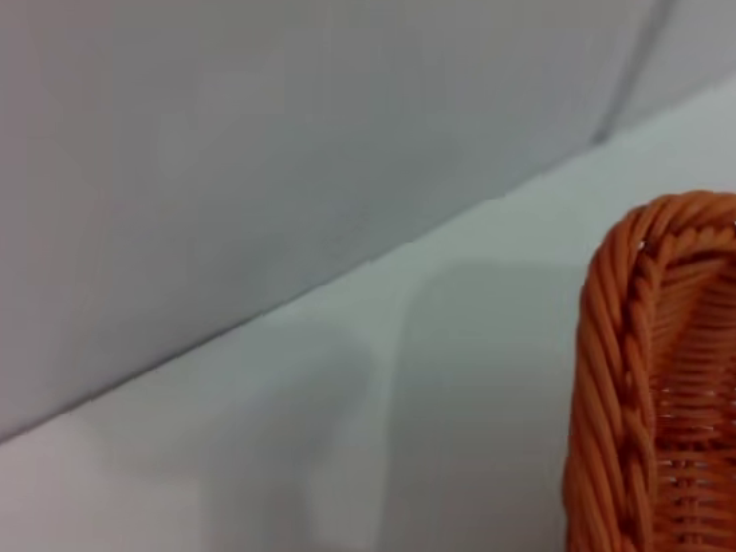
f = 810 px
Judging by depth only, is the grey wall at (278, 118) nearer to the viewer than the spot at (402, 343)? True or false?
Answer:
True
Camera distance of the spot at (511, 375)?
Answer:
Roughly 12.2 inches
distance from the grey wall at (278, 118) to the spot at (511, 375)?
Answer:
Roughly 5.7 inches
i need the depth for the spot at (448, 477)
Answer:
Roughly 11.5 inches
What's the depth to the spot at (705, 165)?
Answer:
Roughly 14.0 inches
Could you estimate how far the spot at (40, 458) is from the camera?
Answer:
Roughly 11.4 inches
